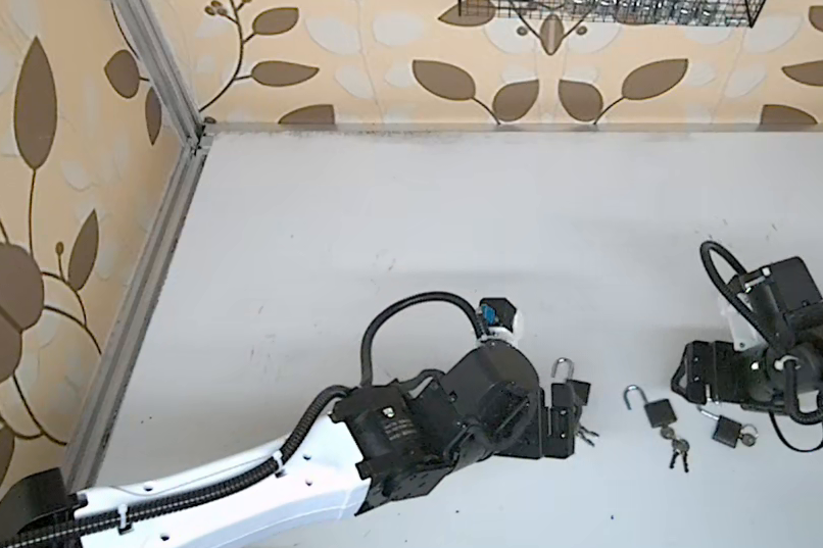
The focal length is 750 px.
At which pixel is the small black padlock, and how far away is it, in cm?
(660, 412), 91.6 cm
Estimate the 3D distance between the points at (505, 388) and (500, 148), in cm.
67.8
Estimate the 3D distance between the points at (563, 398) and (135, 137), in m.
0.789
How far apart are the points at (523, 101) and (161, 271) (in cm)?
60.6
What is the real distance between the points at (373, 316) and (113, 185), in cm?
53.9
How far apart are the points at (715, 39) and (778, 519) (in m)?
0.670
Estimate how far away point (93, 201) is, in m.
1.012
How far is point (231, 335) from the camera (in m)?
0.999
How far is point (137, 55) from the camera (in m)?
1.125
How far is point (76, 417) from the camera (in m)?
0.975
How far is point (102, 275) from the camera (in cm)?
103.0
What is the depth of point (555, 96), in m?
1.222
